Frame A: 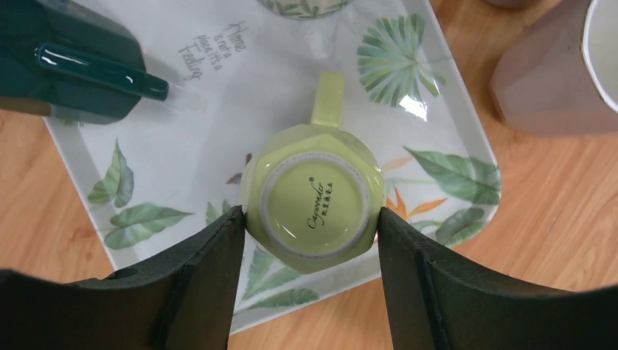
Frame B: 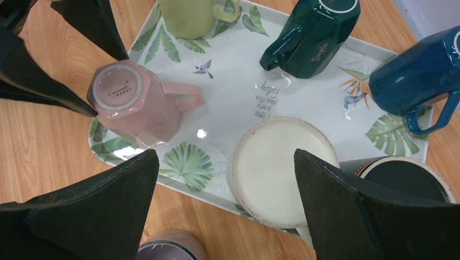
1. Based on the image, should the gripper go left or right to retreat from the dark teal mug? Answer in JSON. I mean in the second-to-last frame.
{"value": "right"}
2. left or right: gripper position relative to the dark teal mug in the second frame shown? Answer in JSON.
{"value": "left"}
